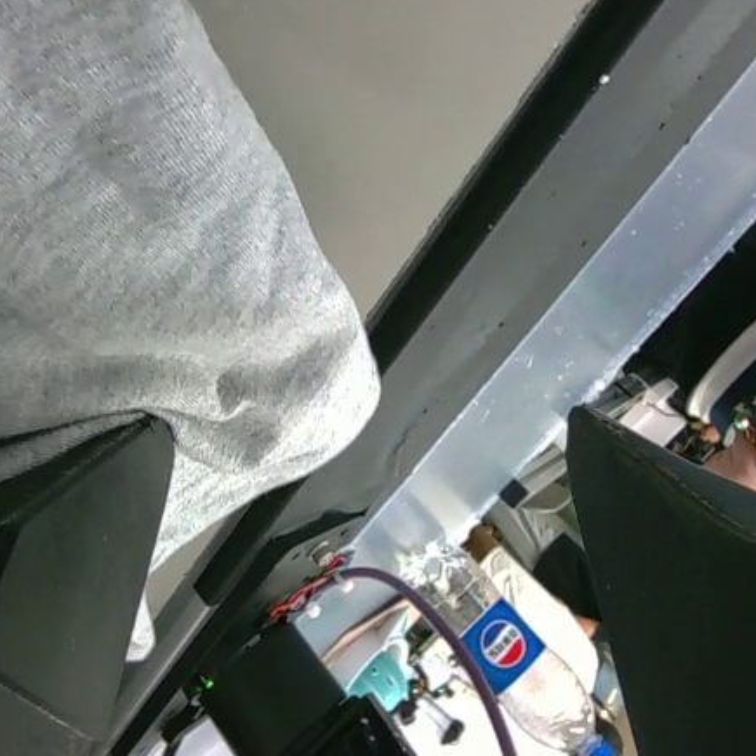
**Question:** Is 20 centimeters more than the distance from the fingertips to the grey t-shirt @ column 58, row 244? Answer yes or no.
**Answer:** Yes

